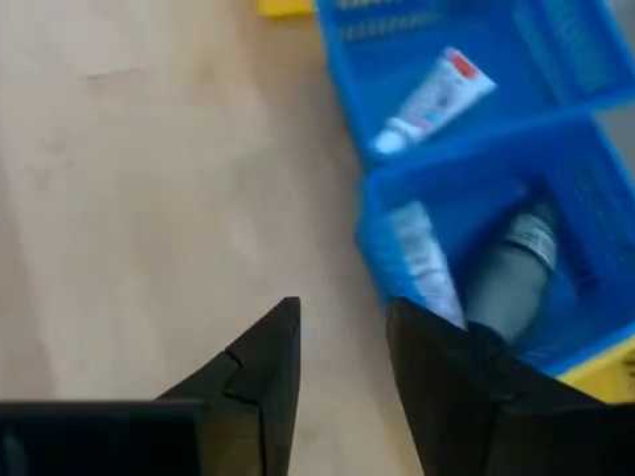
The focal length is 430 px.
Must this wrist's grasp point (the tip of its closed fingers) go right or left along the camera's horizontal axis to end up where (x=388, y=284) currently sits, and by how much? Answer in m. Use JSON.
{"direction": "right", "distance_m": 0.026}

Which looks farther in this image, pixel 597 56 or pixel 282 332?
pixel 597 56

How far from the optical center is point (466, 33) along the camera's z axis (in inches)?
11.67

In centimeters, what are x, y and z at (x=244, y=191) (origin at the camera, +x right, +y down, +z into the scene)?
(-4.1, -2.6, 23.5)

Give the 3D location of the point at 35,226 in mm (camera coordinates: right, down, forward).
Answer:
(-137, -5, 201)

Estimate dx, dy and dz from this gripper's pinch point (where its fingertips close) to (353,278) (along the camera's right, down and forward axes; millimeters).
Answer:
(13, 3, 129)

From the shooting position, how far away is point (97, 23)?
241 mm

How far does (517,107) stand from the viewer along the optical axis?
0.28 m

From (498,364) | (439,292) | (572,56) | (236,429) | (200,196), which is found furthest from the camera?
(572,56)

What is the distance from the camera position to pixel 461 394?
0.221 ft

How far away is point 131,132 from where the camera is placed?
8.97 inches

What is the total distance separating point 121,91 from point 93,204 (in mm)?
68

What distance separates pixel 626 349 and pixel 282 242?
17.4 cm

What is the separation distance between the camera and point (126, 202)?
21.6 centimetres

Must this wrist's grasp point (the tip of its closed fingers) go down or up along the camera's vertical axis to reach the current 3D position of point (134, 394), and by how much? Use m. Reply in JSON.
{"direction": "down", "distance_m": 0.052}

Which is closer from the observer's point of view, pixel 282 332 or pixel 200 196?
pixel 282 332

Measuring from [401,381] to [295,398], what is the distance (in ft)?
0.08

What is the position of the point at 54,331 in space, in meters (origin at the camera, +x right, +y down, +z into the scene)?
(-0.120, 0.043, 0.190)

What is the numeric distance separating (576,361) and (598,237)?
0.301 feet

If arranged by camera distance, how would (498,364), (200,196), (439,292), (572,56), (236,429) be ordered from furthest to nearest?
1. (572,56)
2. (200,196)
3. (439,292)
4. (498,364)
5. (236,429)

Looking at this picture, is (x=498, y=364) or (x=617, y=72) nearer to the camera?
(x=498, y=364)

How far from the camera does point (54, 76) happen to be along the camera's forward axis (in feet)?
0.74

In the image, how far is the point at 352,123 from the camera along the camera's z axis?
231 millimetres

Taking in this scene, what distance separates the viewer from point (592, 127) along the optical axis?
241mm

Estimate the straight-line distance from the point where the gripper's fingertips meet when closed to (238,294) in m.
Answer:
0.12

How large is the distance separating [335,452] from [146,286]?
123 millimetres

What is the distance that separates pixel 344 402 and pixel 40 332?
0.485 ft
